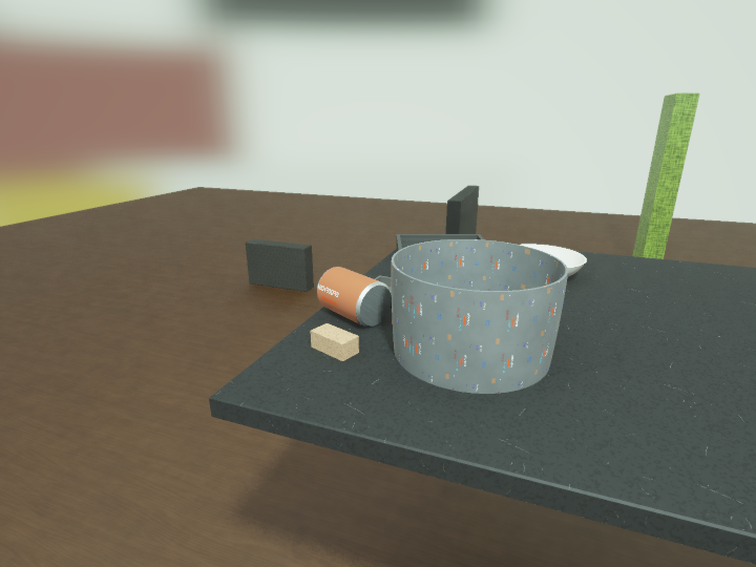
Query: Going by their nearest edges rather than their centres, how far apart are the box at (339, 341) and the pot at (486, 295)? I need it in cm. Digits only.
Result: 4.8
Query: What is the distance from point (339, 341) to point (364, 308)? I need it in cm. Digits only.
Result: 9.3
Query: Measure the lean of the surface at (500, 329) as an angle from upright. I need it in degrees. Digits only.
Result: 2
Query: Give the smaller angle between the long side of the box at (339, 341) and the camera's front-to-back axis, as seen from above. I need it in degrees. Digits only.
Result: 49
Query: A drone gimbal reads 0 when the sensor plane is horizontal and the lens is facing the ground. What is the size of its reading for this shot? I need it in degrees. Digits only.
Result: 70
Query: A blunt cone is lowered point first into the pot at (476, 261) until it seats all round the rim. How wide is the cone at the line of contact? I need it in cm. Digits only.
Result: 22.0
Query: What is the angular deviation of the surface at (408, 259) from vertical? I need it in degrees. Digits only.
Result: 1
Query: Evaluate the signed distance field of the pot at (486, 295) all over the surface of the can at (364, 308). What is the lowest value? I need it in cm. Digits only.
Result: 3.6
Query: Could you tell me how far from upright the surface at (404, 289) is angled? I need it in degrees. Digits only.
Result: 1
